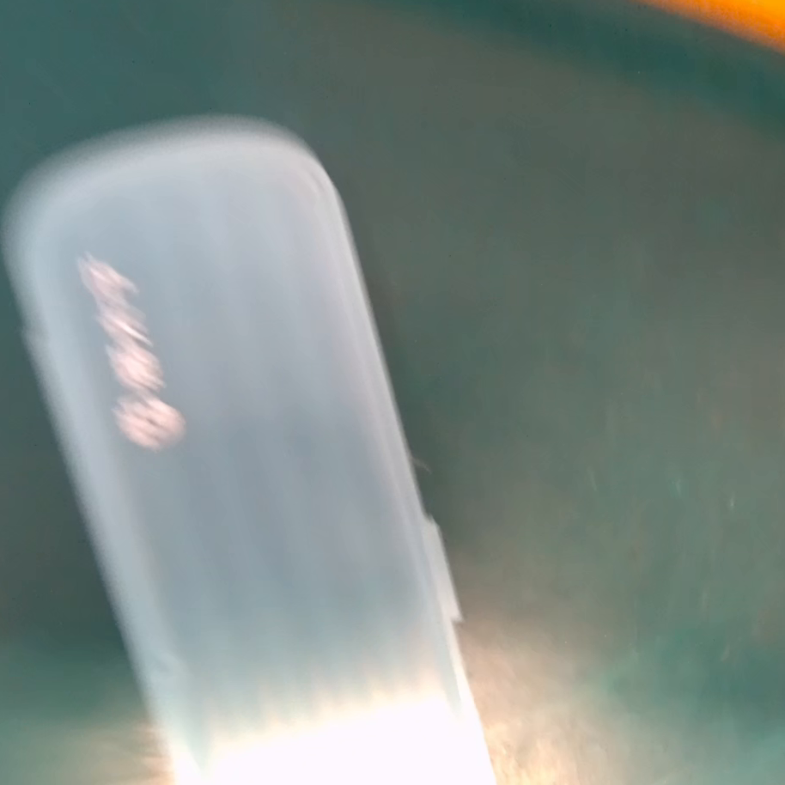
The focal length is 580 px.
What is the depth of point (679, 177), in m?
0.169
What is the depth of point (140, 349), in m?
0.142
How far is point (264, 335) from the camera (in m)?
0.149
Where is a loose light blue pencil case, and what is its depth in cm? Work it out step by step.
Position in the image: (228, 457)
Endpoints: (112, 602), (425, 512)
Size in pixels = √((425 - 112)² + (602 - 512)²) = 326 px
True size ≈ 8.3 cm
Distance = focal length × true size / size in pixels = 580 × 8.3 / 326 = 14.8 cm
